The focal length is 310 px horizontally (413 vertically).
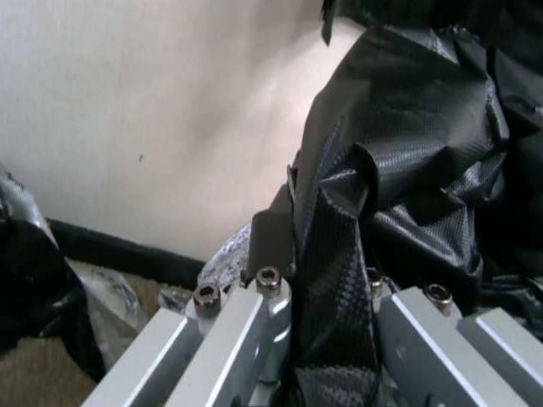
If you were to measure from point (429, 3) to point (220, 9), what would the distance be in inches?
7.73

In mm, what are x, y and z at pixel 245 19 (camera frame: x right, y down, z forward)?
(-25, -136, 300)

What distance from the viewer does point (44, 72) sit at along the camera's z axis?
1.013 feet

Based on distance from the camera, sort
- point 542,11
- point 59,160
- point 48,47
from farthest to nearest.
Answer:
point 59,160
point 48,47
point 542,11

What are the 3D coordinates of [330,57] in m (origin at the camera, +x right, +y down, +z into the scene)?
(0.064, -0.118, 0.328)

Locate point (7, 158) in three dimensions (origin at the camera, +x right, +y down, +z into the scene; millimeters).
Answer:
(-309, -39, 356)

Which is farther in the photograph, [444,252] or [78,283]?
[78,283]

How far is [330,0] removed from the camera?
0.747 ft

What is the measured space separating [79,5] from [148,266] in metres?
0.277

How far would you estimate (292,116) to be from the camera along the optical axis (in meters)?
0.360

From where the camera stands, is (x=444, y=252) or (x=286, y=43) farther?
(x=286, y=43)

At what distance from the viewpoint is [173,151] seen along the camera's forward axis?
37.1 cm

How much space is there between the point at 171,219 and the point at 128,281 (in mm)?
105

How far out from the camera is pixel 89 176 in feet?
1.244

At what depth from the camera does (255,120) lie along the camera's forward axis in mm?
358

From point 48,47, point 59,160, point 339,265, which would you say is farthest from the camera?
point 59,160

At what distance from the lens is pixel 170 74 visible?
1.057 feet

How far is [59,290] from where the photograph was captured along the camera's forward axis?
1.017ft

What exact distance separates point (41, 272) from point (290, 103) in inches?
11.00

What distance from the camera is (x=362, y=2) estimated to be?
0.285 m

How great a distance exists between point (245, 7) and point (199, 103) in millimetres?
93

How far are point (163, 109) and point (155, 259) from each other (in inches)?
7.53

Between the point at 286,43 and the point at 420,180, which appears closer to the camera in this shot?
the point at 420,180
